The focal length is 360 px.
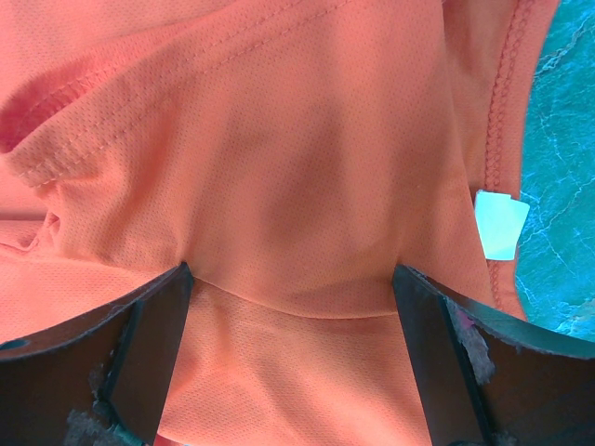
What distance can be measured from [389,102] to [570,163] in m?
0.080

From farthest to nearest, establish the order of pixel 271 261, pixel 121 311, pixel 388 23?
pixel 271 261
pixel 388 23
pixel 121 311

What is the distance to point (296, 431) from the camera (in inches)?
6.05

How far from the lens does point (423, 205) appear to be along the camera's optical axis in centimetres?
13.9

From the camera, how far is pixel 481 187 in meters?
0.142

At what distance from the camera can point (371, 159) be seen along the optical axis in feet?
0.435

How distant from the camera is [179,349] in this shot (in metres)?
0.149

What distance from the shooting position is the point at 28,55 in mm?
131

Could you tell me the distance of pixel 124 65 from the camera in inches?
4.93

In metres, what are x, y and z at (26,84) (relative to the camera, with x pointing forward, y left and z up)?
(0.129, 0.097, 0.050)

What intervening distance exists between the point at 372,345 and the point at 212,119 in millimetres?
108

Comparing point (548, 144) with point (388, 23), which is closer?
point (388, 23)

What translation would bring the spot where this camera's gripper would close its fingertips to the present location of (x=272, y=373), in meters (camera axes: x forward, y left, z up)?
(0.001, 0.008, -0.042)

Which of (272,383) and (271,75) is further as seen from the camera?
(272,383)

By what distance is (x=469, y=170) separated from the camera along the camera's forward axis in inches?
5.53

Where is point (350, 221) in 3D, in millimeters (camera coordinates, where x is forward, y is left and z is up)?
(137, -20, 1)

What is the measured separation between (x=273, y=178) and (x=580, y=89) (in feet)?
0.395

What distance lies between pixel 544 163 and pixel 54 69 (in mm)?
188

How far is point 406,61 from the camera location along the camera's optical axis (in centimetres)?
12.2

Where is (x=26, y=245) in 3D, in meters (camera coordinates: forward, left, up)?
(0.144, 0.108, -0.009)

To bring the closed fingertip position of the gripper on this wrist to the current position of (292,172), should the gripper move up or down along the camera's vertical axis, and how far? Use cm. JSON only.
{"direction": "up", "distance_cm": 4.0}

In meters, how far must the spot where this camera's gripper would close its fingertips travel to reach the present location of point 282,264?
0.012

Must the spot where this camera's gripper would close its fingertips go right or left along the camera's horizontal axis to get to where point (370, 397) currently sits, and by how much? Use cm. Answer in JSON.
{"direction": "right", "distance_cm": 3.2}

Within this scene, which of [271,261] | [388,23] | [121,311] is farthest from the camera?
[271,261]

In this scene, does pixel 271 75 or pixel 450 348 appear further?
pixel 271 75

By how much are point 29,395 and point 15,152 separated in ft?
0.304

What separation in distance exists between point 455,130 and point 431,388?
89 millimetres
